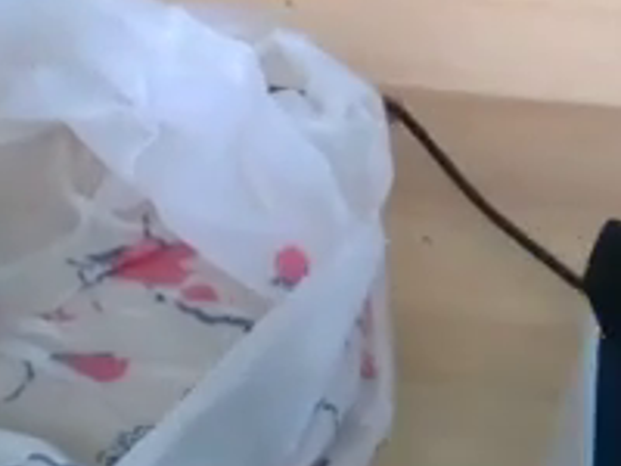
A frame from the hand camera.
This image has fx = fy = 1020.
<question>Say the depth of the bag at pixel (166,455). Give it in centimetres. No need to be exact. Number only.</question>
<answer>29</answer>
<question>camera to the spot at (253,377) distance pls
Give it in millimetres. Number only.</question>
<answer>317</answer>
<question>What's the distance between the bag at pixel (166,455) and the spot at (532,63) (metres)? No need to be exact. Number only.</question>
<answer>0.39</answer>
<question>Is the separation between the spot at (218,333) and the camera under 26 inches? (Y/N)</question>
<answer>Y</answer>
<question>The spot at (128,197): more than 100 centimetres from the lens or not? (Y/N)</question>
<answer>N</answer>
